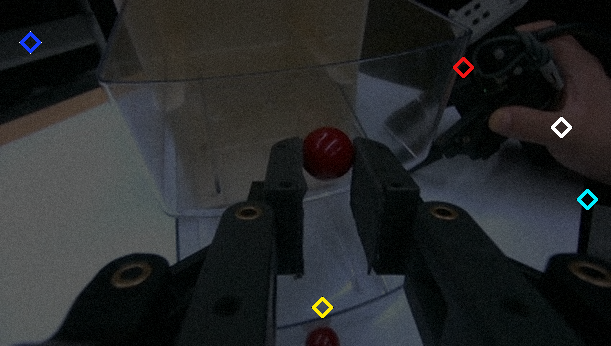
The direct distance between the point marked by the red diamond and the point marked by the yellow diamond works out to 24.7 centimeters.
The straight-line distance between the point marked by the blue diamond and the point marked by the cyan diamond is 223.5 centimeters.
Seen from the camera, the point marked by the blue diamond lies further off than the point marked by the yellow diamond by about 139.7 centimeters.
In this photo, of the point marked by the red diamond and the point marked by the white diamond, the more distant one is the point marked by the red diamond.
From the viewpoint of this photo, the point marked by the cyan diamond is 28.0 centimeters away.
